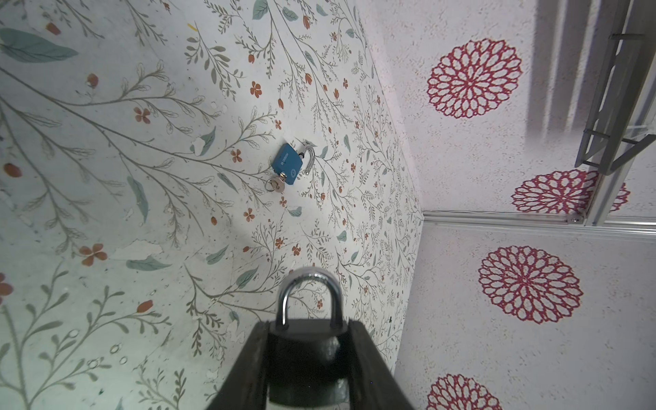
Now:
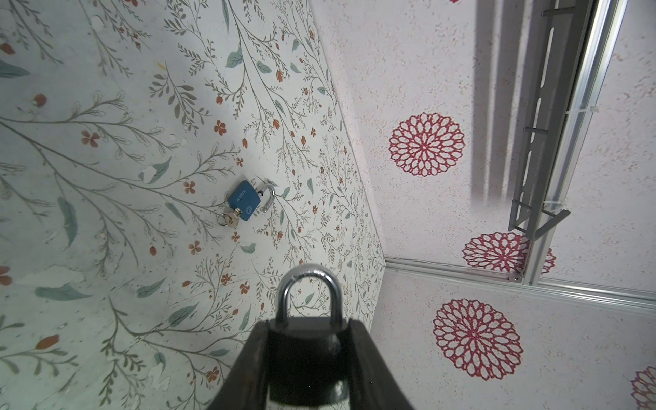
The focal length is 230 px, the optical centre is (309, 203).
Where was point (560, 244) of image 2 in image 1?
[637, 176]
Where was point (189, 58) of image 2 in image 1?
[216, 14]
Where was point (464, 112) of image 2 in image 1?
[523, 31]
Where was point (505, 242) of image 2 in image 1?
[566, 181]
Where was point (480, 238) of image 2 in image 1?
[534, 180]
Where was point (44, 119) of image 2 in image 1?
[100, 100]
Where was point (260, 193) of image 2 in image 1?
[302, 155]
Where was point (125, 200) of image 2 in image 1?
[183, 174]
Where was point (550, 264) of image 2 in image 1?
[622, 201]
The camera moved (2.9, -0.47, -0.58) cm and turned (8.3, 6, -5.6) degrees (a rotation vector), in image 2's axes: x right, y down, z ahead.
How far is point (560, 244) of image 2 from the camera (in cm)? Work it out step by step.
In image 1: (637, 176)
Lens distortion: small
Without the rotation = (637, 176) rotated by (-8.3, -6, 5.6) degrees = (574, 238)
Parallax in x = 574 - 560 = 14 px
Pixels from centre = 574 - 309 = 265 px
Depth = (focal length * move right - pixels from centre * move ahead) / parallax = (230 * 2.9 - 265 * (-0.58)) / 14 = (667 - (-153.7)) / 14 = 820.7 / 14 = 58.6 cm
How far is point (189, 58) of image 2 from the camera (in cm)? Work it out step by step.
In image 1: (216, 14)
Lens distortion: small, but non-square pixels can throw off triangulation
Depth: about 25.0 cm
